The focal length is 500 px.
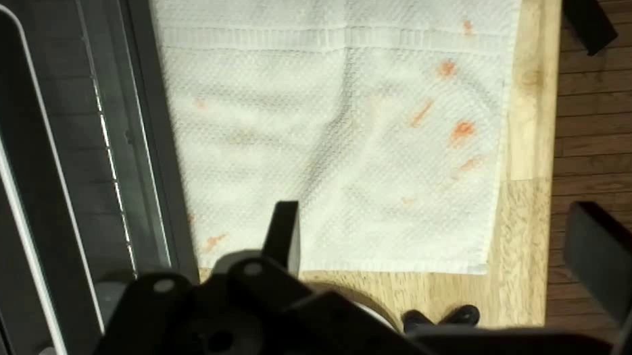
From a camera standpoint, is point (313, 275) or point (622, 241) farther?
point (313, 275)

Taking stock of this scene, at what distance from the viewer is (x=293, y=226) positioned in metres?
0.141

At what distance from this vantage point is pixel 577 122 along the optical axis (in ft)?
4.189

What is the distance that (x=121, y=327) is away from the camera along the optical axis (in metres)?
0.098

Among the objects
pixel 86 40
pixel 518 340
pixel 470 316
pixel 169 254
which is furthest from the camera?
pixel 470 316

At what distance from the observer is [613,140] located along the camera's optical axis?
4.217ft

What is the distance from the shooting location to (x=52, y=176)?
0.744 feet

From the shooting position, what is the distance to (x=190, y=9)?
0.383m

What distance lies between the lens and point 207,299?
11.4 centimetres

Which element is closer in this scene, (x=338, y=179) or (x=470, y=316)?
(x=338, y=179)

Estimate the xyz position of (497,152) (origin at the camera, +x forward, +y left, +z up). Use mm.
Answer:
(399, -149, 20)

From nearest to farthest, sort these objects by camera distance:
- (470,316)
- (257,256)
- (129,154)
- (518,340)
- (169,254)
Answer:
(518,340) → (257,256) → (129,154) → (169,254) → (470,316)

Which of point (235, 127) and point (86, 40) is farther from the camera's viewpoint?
point (235, 127)

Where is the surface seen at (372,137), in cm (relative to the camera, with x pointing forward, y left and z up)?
(40.5, -4.6, 3.3)

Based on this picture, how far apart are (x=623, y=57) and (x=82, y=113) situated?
130.1 cm

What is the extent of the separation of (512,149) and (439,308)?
16.4 cm

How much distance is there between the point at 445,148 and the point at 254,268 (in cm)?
31.6

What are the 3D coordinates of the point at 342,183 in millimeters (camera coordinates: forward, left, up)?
(421, -23, -5)

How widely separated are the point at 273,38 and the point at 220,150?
10.4cm

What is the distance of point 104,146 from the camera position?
34.2 centimetres

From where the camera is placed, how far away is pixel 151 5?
0.383 meters

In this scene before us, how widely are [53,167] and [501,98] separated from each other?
1.029 feet

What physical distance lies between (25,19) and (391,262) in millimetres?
327
